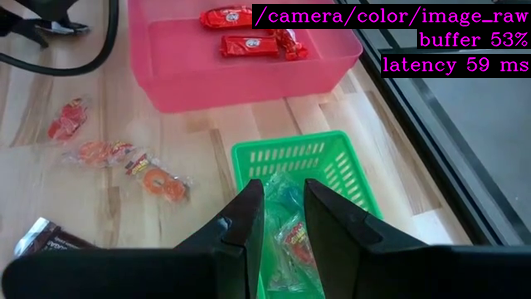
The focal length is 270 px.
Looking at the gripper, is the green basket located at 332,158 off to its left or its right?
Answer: right
